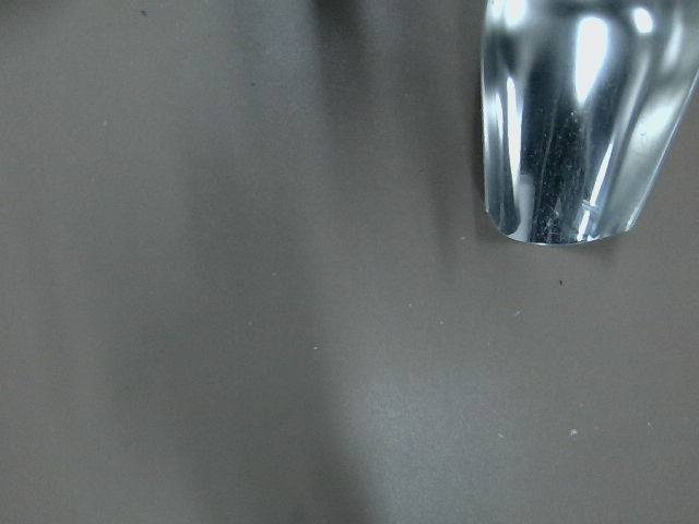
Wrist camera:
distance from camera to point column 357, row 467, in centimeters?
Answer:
27.4
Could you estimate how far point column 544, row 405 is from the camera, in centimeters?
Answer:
26.9
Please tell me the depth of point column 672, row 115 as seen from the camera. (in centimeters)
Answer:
23.0
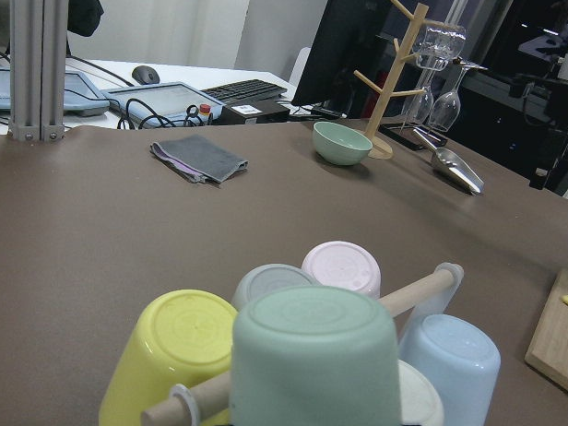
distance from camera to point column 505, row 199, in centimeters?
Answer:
105.5
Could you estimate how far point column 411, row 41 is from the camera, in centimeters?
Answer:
94.9
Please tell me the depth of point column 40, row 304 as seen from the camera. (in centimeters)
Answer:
39.4
